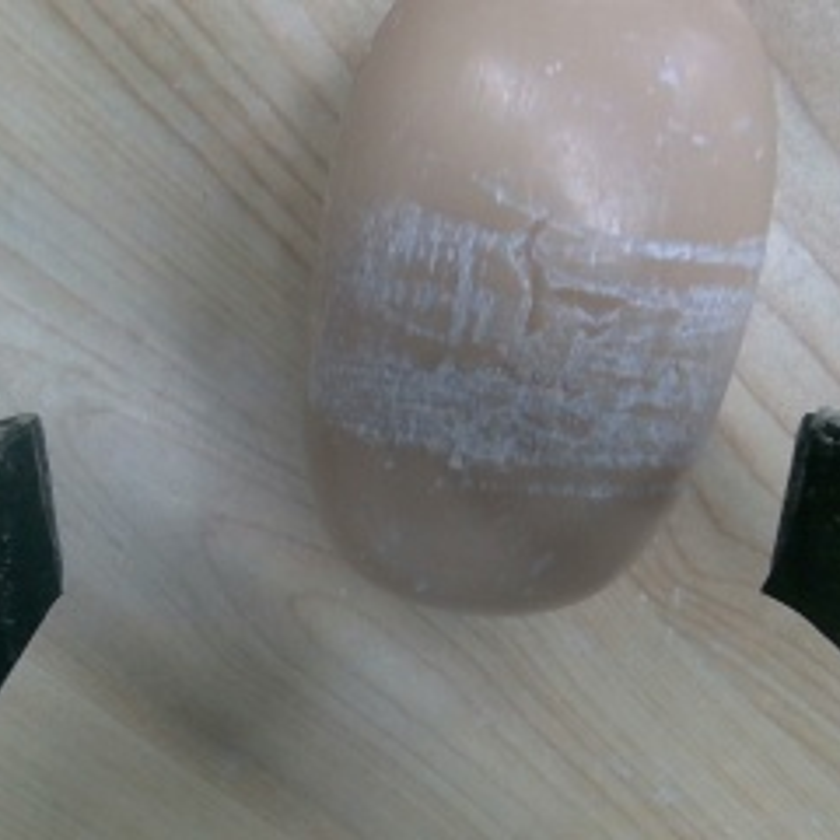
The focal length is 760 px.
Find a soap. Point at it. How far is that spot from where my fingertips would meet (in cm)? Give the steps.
Where the fingertips would meet: at (432, 478), depth ≈ 11.2 cm
Soap: at (551, 180), depth ≈ 8.4 cm
Forward = object depth - fingertip depth = 8.4 - 11.2 = -2.8 cm
Right of the fingertips ≈ 1.1 cm
Down from the fingertips ≈ -3.5 cm
Straight-line distance = sqrt(forward^2 + right^2 + down^2) = sqrt((-2.8)^2 + 1.1^2 + (-3.5)^2) = 4.6 cm
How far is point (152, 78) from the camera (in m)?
0.106
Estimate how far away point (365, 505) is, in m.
0.105
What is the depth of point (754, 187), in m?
0.087
